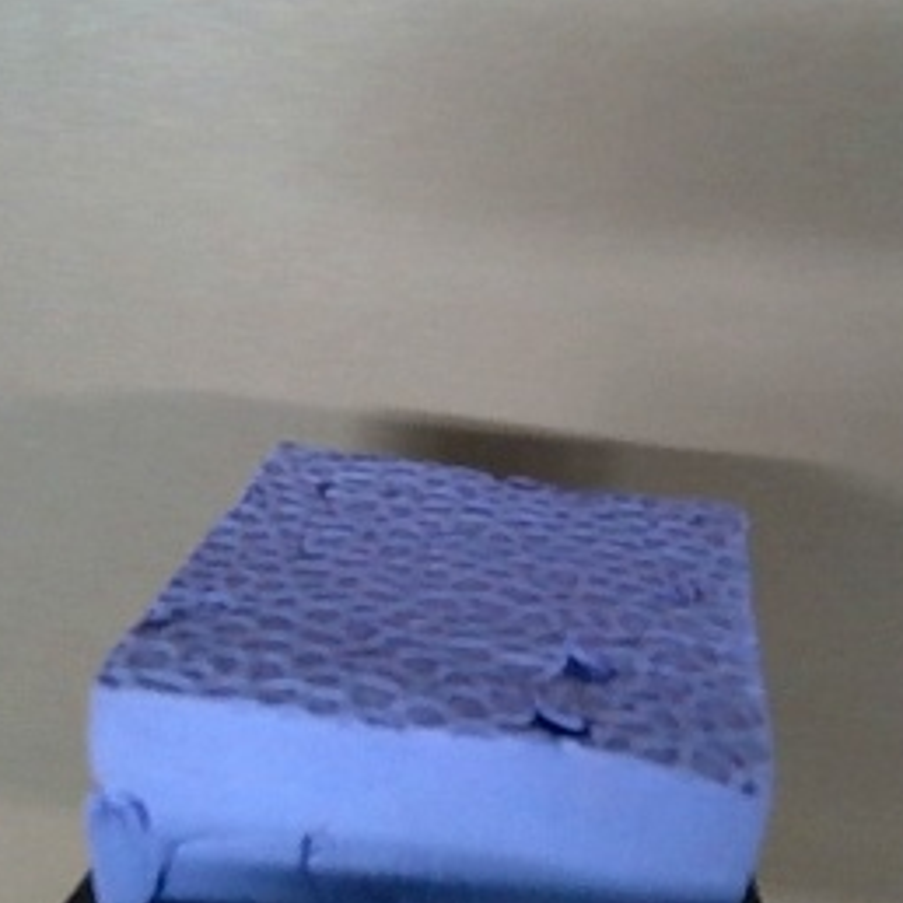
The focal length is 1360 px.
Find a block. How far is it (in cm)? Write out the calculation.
Position in the image: (432, 733)
Edges: (95, 773), (756, 843)
Size in the image = √((756 - 95)² + (843 - 773)²) = 665 px
Real size ≈ 5.7 cm
Depth = focal length × real size / size in the image = 1360 × 5.7 / 665 = 11.7 cm
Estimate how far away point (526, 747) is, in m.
0.113
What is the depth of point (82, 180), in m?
0.193
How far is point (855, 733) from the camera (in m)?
0.204
